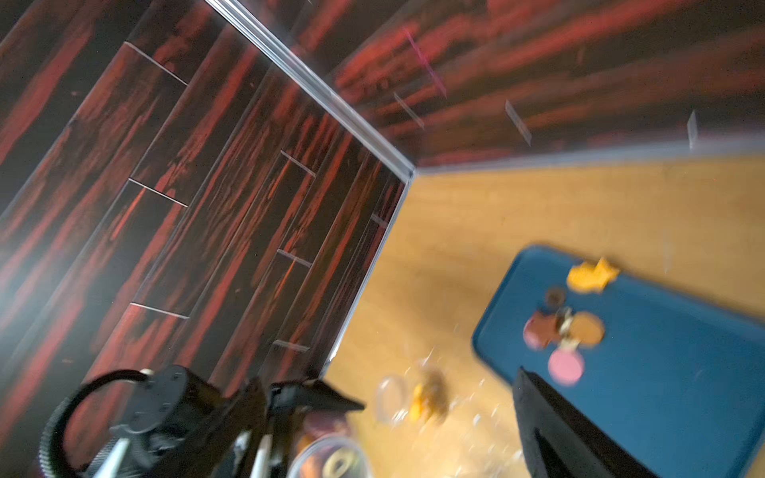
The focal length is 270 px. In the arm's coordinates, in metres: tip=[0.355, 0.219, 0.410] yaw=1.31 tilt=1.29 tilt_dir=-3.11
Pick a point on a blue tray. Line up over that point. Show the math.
Blue tray: pixel (670, 387)
Where the gripper would land: (627, 456)
Offset right in the image ~ 0.071 m
Offset up in the image ~ 0.057 m
Image right, in the arm's axes = (cos(yaw), sin(yaw)) = (cos(1.31), sin(1.31)) = (0.258, 0.966)
Image up, in the arm's axes = (-sin(yaw), cos(yaw)) = (-0.966, 0.258)
Move = offset right * image right + offset up * image up = 0.071 * (0.258, 0.966) + 0.057 * (-0.966, 0.258) = (-0.037, 0.083) m
Goal = tip + move = (0.355, 0.219) + (-0.037, 0.083) = (0.318, 0.302) m
Distance to move = sqrt((-0.037)**2 + 0.083**2) = 0.091 m
Already lined up (within 0.02 m)? 0.091 >= 0.02, so no
